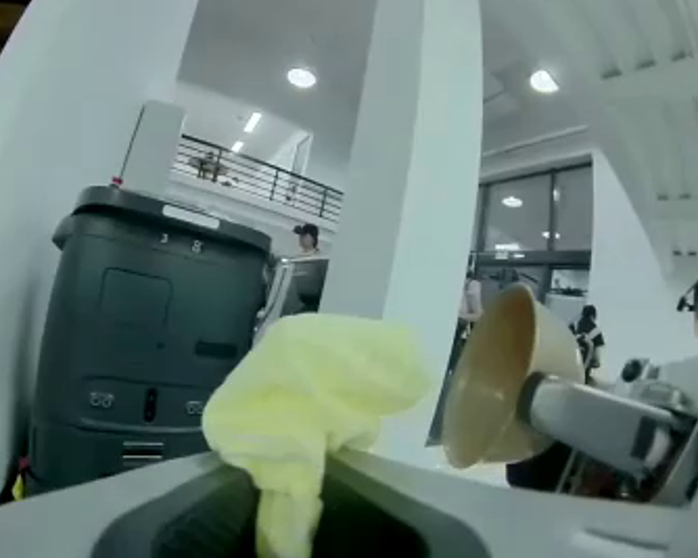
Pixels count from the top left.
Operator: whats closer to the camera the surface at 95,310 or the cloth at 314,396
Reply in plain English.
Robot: Weighing the surface at 95,310 against the cloth at 314,396 for camera distance, the nearer is the cloth at 314,396.
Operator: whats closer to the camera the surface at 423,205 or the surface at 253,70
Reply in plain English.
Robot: Weighing the surface at 423,205 against the surface at 253,70 for camera distance, the nearer is the surface at 423,205.
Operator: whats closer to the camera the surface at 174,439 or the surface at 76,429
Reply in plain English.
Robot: Weighing the surface at 174,439 against the surface at 76,429 for camera distance, the nearer is the surface at 76,429.
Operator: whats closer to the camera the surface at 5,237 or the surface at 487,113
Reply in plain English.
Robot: Weighing the surface at 5,237 against the surface at 487,113 for camera distance, the nearer is the surface at 5,237.
